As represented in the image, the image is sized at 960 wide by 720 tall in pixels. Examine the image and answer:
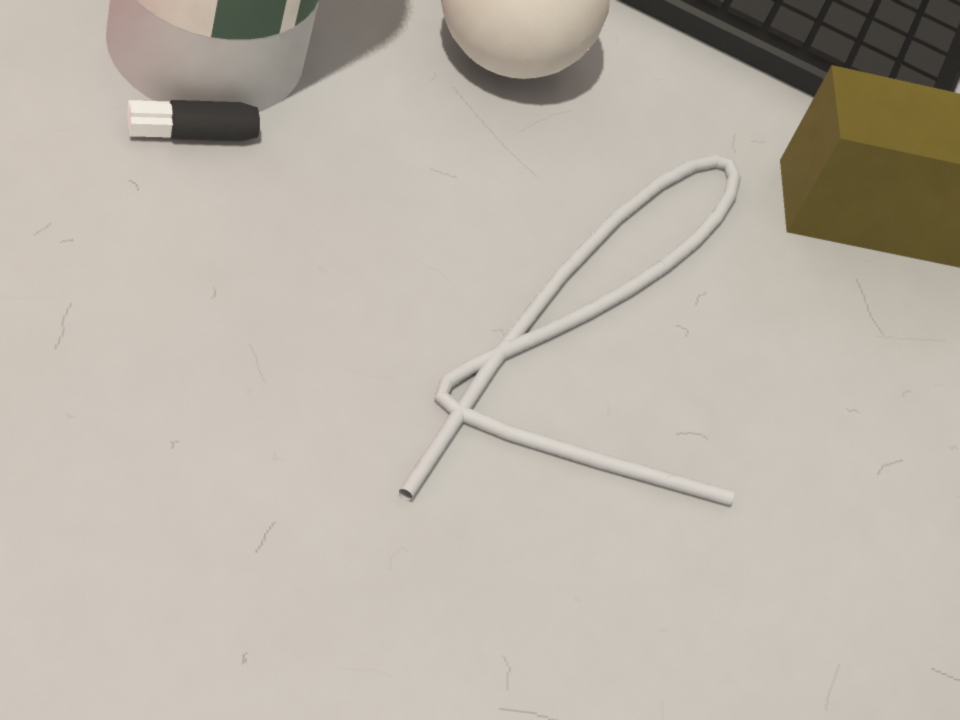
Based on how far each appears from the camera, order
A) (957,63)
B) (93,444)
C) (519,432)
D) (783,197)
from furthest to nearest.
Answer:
1. (957,63)
2. (783,197)
3. (519,432)
4. (93,444)

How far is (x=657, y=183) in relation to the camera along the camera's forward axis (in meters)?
0.712

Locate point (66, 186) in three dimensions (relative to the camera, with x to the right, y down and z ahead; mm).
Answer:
(-146, -61, 644)

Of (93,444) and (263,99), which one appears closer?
(93,444)

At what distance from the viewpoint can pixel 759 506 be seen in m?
0.635

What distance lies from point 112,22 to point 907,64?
334 mm

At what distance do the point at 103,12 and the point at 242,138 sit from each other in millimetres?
82

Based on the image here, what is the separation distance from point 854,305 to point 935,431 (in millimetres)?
61

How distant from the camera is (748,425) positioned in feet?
2.151

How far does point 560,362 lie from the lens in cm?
65.2

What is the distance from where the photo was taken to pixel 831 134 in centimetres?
69.1

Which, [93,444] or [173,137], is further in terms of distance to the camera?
[173,137]

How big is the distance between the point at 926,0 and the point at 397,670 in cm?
42.3

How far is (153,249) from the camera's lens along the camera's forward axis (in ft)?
2.088

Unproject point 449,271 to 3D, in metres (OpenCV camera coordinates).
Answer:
(-0.011, -0.032, 0.665)

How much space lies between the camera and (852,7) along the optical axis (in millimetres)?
793

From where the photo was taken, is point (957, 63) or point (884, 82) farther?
point (957, 63)

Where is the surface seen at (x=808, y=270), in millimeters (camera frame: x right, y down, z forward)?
(128, -35, 711)

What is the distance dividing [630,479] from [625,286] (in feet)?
0.272

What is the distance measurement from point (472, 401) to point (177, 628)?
0.134m

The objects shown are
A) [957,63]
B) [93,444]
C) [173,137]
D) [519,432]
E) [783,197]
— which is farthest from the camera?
[957,63]

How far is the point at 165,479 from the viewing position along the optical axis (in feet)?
1.907

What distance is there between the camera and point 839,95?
0.695m
